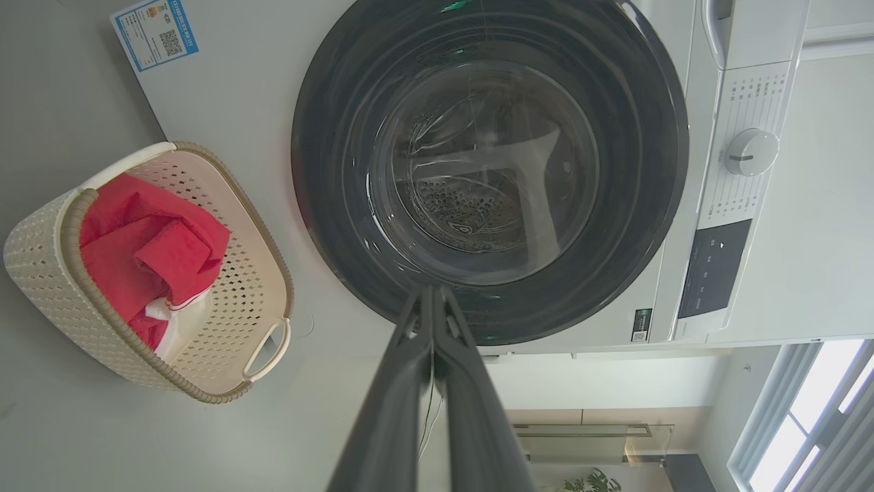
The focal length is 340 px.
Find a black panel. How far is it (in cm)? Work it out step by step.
Location: (714, 268)
Edge pixels: (689, 262), (736, 274)
Size in the image = sqrt((736 - 689)^2 + (274 - 262)^2) = 49 px
True size ≈ 6.4 cm
Depth = focal length * true size / size in the image = 340 * 6.4 / 49 = 44.4 cm
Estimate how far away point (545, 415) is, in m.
3.772
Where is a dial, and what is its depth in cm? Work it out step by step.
Location: (750, 151)
Edge pixels: (740, 174), (762, 129)
Size in the image = sqrt((762 - 740)^2 + (174 - 129)^2) = 50 px
True size ≈ 5.0 cm
Depth = focal length * true size / size in the image = 340 * 5.0 / 50 = 34.0 cm
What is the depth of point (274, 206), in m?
0.466
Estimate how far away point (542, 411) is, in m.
3.745
